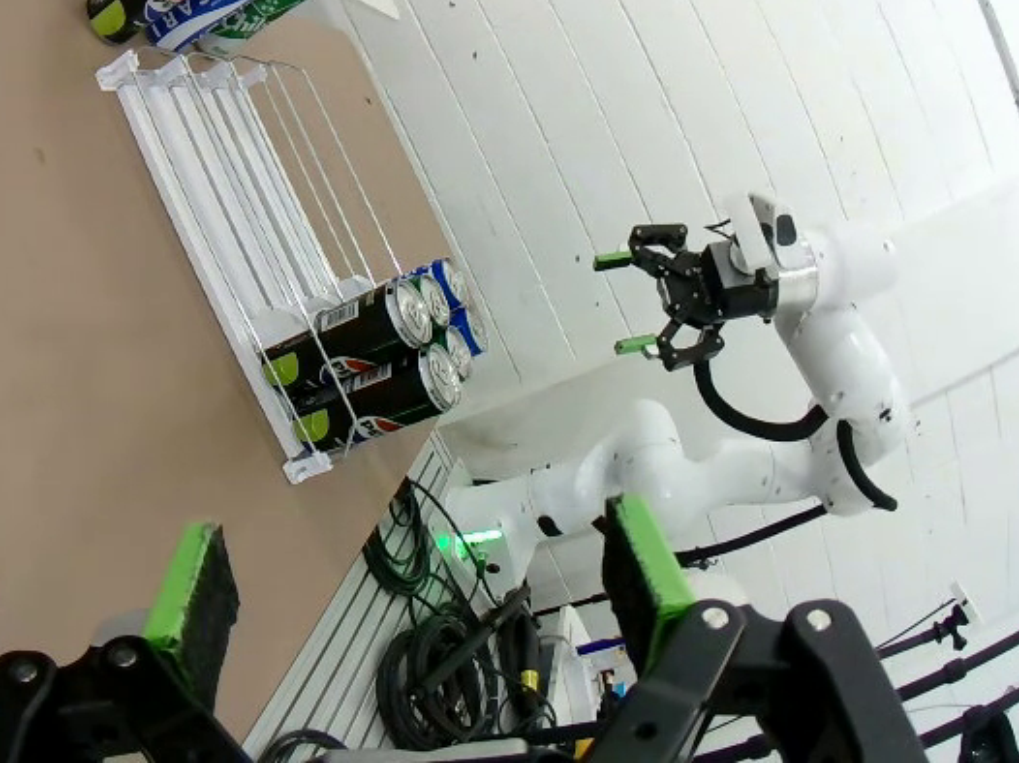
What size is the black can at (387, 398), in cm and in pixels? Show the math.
True size ~ 14.2 cm
Edges: (295, 435), (455, 371)
Size in pixels = sqrt((455 - 295)**2 + (435 - 371)**2) = 172 px
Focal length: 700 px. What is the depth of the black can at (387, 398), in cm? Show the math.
Distance = focal length * true size / size in pixels = 700 * 14.2 / 172 = 57.8 cm
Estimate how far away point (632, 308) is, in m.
2.13
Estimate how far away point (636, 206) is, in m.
2.02
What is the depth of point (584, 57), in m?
1.91
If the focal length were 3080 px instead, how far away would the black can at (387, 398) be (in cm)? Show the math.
Distance = focal length * true size / size in pixels = 3080 * 14.2 / 172 = 254.3 cm
